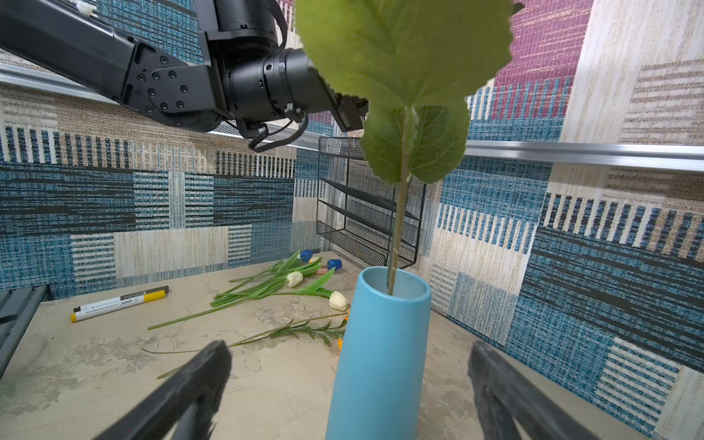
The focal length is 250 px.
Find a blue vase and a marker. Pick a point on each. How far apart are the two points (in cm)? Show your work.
Blue vase: at (375, 405), depth: about 22.2 cm
Marker: at (94, 309), depth: about 46.4 cm
Gap across the image: about 50.2 cm
Depth gap = 46.4 - 22.2 = 24.2 cm
Straight-line distance = sqrt(gap across the image^2 + depth gap^2) = sqrt(50.2^2 + 24.2^2) = 55.7 cm
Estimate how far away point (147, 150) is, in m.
0.602
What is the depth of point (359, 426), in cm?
22.7
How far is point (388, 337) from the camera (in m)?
0.215
